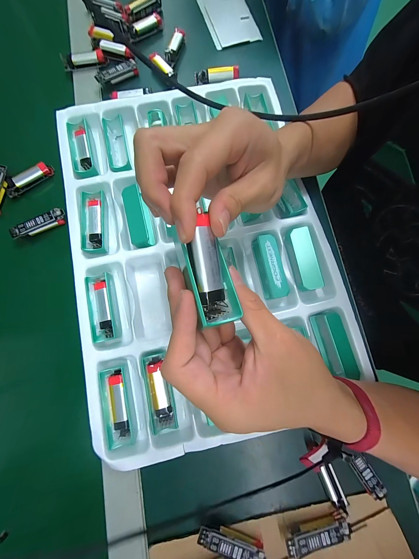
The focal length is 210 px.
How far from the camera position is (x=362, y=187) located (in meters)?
0.259

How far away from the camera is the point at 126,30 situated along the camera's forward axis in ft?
1.109

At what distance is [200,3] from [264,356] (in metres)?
0.576

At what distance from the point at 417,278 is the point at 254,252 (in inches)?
6.61

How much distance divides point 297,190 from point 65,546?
3.158 feet

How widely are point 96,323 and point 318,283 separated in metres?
0.270

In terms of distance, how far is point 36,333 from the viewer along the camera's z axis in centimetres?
89.5

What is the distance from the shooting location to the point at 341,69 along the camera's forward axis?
523 millimetres

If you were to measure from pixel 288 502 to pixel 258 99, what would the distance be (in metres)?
0.520

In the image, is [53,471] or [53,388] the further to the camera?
[53,388]

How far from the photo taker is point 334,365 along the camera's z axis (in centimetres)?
25.9

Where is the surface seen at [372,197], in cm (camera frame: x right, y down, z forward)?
(18.7, -9.4, 24.5)

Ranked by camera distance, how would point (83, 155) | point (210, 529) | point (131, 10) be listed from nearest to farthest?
point (210, 529) < point (83, 155) < point (131, 10)

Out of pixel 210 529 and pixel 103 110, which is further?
pixel 103 110

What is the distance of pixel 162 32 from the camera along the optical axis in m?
0.360

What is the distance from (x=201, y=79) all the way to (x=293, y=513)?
1.917 ft

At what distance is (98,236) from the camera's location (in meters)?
0.273

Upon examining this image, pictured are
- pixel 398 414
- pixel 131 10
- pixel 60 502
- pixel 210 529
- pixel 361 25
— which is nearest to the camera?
pixel 398 414

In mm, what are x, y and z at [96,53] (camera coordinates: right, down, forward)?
(-171, -343, 324)

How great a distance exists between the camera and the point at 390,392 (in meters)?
0.206

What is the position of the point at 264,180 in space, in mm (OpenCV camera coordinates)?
(37, -68, 145)

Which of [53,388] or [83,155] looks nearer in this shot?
[83,155]

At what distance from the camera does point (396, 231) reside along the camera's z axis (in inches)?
8.90
